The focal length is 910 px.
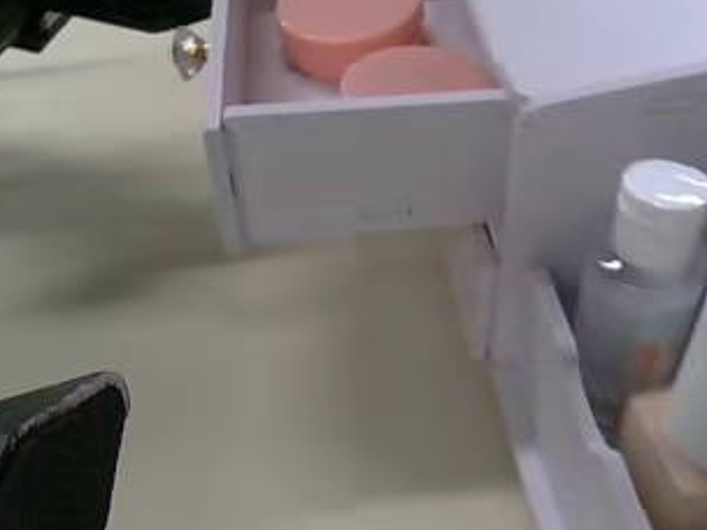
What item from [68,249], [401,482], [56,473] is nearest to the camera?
[56,473]

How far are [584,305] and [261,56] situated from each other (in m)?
0.150

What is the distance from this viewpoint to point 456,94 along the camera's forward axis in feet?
0.847

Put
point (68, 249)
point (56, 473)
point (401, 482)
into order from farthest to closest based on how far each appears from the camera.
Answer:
1. point (68, 249)
2. point (401, 482)
3. point (56, 473)

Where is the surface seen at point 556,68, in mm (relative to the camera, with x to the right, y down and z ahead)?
(56, -54, 254)

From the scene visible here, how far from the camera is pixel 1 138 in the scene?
0.437 m

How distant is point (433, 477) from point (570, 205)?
3.97 inches

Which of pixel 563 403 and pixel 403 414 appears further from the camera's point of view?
pixel 403 414

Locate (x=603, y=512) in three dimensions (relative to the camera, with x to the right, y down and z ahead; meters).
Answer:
(0.064, 0.064, 0.232)

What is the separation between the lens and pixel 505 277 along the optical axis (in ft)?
0.940

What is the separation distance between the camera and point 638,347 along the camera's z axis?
24.7 cm

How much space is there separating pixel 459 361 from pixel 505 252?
0.224ft

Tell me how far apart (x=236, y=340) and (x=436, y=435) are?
3.36 inches

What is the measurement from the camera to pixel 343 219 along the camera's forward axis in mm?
284

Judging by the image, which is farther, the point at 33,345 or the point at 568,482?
the point at 33,345

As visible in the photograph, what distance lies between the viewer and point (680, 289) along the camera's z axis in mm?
233

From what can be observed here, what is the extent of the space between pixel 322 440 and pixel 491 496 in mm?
61

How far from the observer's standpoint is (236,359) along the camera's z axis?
339 mm

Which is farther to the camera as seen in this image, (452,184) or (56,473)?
(452,184)

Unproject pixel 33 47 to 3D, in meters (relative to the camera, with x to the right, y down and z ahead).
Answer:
(-0.128, -0.087, 0.371)

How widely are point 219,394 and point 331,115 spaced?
0.398 feet

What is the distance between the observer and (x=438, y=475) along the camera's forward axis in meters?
0.301

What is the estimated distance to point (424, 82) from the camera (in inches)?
11.60
